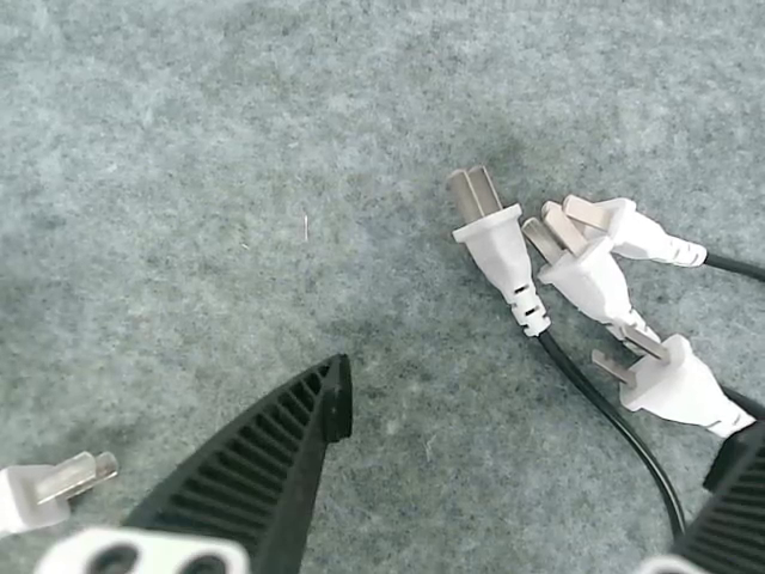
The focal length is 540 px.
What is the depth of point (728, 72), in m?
0.205
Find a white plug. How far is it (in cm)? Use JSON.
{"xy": [638, 238], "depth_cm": 16.1}
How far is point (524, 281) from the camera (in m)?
0.164
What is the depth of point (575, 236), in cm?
15.9
